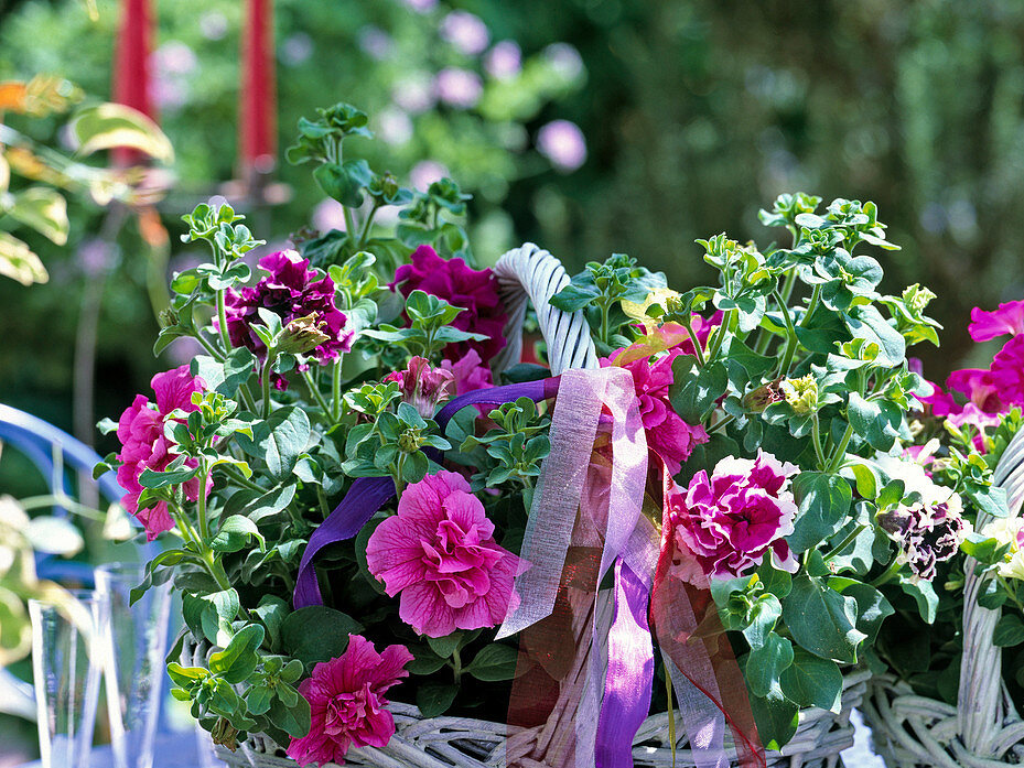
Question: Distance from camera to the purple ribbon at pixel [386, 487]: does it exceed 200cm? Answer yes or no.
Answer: No

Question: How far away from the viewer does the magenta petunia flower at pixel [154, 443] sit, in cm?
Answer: ~99.4cm

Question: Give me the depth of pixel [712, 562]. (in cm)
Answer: ~96.2cm

